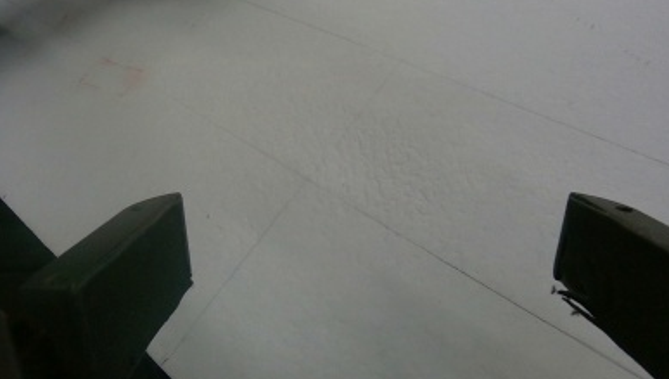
Could you estimate how far point (500, 194) is from the camera, in centimetres? Roughly is fine. Number only.
=> 18
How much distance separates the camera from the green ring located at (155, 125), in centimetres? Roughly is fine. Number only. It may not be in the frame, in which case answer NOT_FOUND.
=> NOT_FOUND
Using depth, how far is point (85, 189) from point (623, 68), in centimetres? Roughly is fine. Number only.
=> 31
Depth-wise, point (132, 333) or the sheet located at (455, 270): which comes first? It may not be in the frame, in which case answer NOT_FOUND.
=> point (132, 333)
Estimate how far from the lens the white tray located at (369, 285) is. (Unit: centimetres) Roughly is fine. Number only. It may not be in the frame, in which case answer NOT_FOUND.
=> NOT_FOUND
